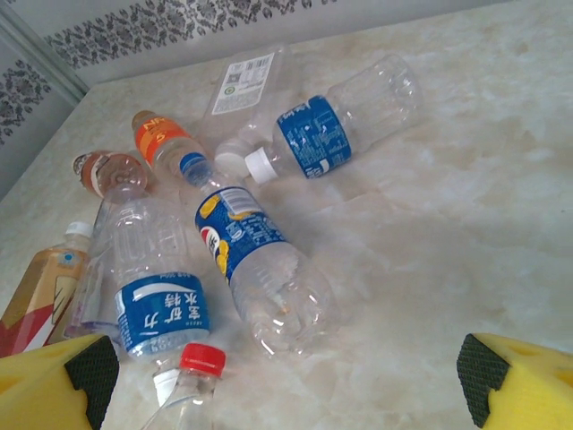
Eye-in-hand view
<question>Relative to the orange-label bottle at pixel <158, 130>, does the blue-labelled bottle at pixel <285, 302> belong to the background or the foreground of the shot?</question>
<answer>the foreground</answer>
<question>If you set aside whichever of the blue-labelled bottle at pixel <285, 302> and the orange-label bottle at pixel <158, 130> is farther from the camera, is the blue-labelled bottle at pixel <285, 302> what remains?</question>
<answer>yes</answer>
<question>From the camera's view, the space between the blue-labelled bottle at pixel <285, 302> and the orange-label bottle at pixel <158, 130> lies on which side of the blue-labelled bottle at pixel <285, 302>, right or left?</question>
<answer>left</answer>
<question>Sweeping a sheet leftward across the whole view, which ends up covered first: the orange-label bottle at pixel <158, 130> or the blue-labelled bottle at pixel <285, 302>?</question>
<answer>the blue-labelled bottle</answer>
